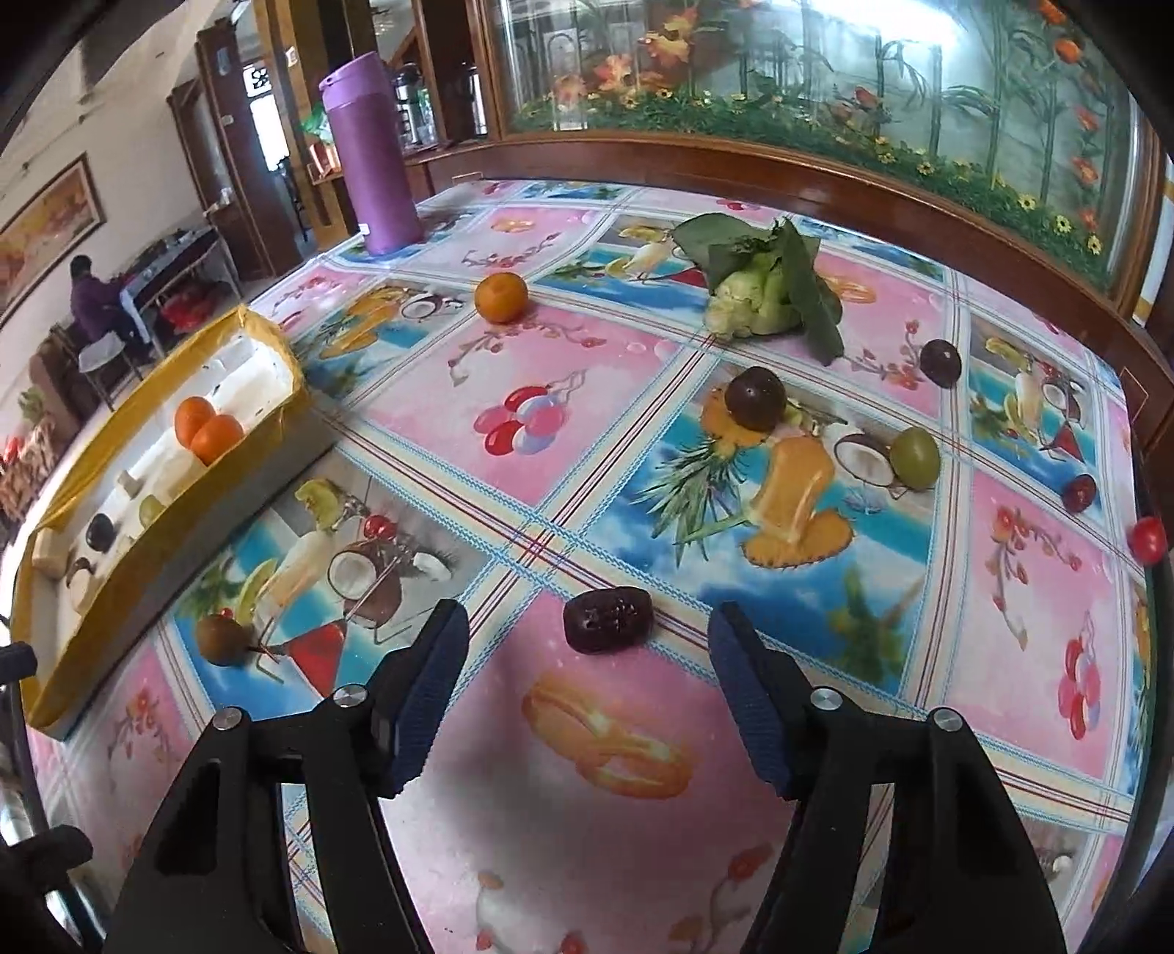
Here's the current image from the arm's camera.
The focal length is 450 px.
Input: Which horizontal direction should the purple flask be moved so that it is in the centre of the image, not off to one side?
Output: right
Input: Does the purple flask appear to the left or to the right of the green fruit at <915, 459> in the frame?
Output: left
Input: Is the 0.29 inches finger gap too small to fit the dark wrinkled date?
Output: yes
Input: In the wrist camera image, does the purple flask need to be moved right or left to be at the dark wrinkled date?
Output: right
